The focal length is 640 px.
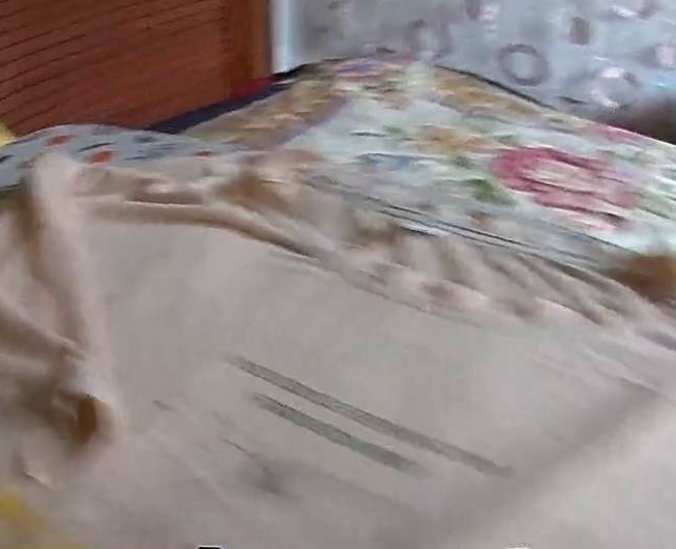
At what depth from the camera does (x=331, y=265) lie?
286 millimetres

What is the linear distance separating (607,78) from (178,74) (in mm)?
1262

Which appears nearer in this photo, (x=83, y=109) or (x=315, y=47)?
(x=83, y=109)

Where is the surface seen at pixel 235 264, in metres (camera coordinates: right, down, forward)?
(-0.045, -0.005, 0.287)

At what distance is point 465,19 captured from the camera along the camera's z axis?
74.88 inches

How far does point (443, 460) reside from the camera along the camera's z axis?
0.19m

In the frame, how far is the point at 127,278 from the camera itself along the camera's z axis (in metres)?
0.28

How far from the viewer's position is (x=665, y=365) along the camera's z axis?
227mm

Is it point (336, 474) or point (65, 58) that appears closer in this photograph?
point (336, 474)

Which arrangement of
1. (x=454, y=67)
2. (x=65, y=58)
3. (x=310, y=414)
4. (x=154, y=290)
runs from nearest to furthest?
(x=310, y=414)
(x=154, y=290)
(x=65, y=58)
(x=454, y=67)

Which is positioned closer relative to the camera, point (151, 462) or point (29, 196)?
point (151, 462)

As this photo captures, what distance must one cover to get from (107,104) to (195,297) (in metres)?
0.88

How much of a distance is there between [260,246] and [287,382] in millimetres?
94

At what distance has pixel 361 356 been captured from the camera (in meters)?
0.23

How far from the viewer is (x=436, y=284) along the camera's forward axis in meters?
0.27

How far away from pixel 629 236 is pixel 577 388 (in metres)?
0.72

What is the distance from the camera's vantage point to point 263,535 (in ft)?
0.56

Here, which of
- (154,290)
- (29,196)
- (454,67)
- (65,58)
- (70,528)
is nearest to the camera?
(70,528)

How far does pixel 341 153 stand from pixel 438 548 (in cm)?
91.1

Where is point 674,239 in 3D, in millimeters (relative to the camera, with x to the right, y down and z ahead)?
(487, -69, 858)

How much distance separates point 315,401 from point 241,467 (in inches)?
1.43

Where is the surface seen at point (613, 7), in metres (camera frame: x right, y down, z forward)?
(0.777, -0.817, 1.662)

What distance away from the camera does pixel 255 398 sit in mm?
216
